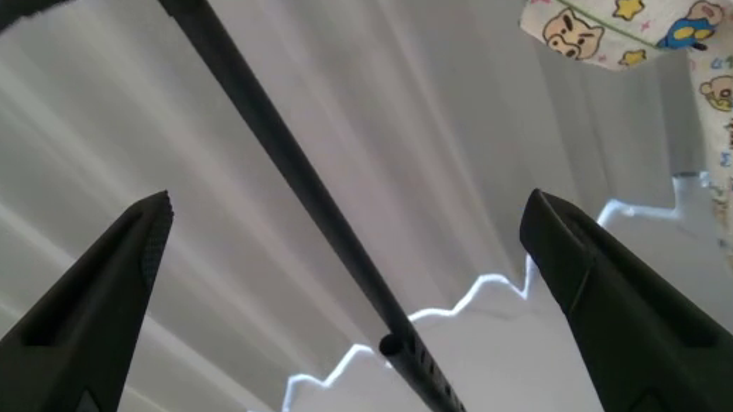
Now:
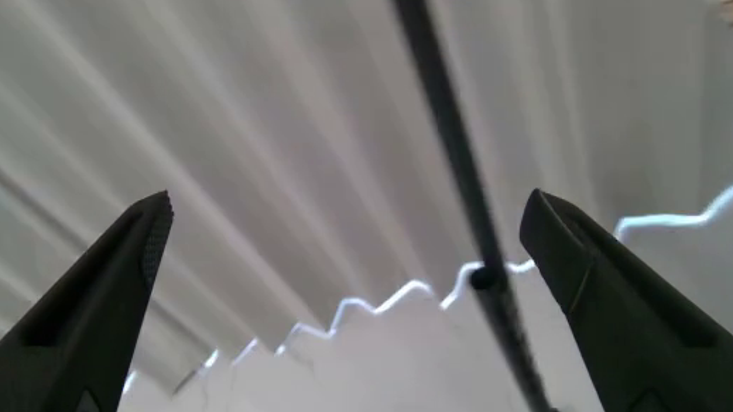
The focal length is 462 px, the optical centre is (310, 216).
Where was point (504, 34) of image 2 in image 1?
[386, 107]
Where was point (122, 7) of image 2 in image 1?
[16, 129]
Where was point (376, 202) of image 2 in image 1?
[302, 275]
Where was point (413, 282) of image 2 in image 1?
[356, 347]
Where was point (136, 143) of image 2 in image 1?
[47, 258]
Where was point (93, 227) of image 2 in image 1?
hidden
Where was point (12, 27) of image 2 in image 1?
out of view
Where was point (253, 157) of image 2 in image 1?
[172, 252]
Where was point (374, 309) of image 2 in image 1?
[323, 381]
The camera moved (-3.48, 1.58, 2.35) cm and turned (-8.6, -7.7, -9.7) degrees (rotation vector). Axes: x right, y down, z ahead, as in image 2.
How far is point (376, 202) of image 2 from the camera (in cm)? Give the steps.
Match in image 1: (302, 275)
Lens distortion: small
Without the rotation = (302, 275) rotated by (8.6, 7.7, 9.7) degrees = (360, 209)
Disparity in x = 360 − 376 = -16 px
Pixels from centre = 360 − 310 = 50 px
Depth = (focal length × move right − pixels from centre × move ahead) ÷ disparity = (462 × (-3.48) − 50 × 2.35) ÷ (-16) = (-1607.76 − 117.5) ÷ (-16) = -1725.26 ÷ (-16) = 107.8 cm
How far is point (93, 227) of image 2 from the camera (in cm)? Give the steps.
Match in image 1: hidden, so can't triangulate
Depth by eye ≈ 115.0 cm
